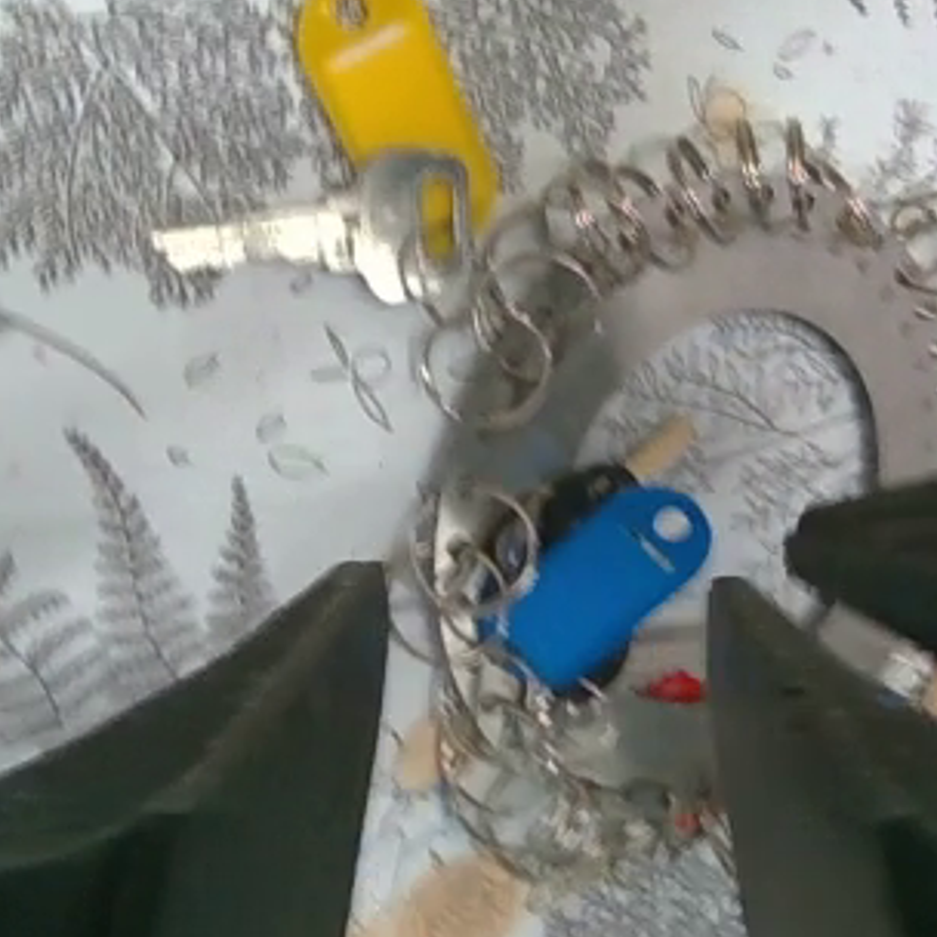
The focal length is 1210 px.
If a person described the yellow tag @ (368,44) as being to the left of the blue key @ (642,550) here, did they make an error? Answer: no
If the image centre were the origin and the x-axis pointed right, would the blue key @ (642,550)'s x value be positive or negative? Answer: positive
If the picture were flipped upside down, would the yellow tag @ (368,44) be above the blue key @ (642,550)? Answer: no
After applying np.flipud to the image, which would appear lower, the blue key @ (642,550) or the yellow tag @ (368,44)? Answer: the yellow tag
